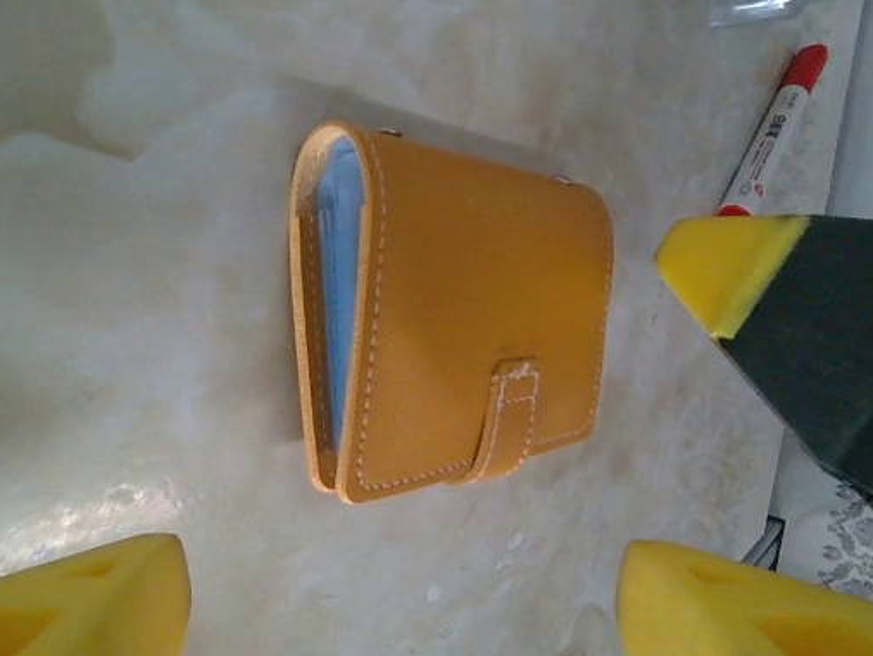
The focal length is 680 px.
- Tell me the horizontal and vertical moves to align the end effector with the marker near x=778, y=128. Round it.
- 20 centimetres to the right, then 1 centimetre up
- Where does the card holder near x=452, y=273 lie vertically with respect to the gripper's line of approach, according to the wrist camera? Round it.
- 2 centimetres up
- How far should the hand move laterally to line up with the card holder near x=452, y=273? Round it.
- 1 centimetre to the right
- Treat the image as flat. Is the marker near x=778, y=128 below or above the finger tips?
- above
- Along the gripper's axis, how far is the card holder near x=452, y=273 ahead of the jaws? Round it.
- 6 centimetres
